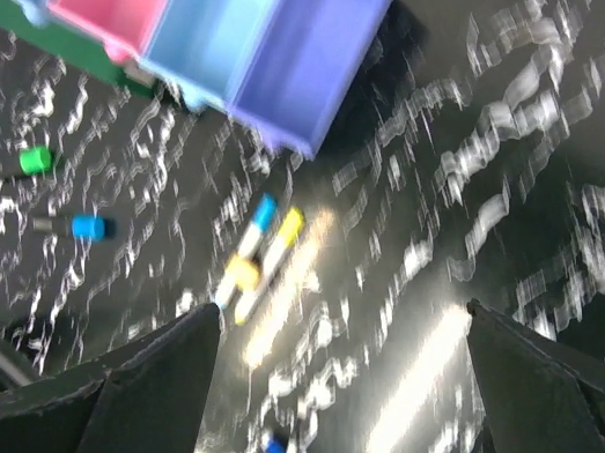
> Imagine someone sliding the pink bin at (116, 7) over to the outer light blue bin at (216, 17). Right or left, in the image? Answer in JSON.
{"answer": "right"}
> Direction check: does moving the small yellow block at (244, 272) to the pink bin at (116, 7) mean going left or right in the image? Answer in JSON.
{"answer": "left"}
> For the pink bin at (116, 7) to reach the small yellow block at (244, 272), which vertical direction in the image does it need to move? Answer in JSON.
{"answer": "down"}
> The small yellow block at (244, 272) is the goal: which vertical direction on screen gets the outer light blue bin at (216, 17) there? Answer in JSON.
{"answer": "down"}
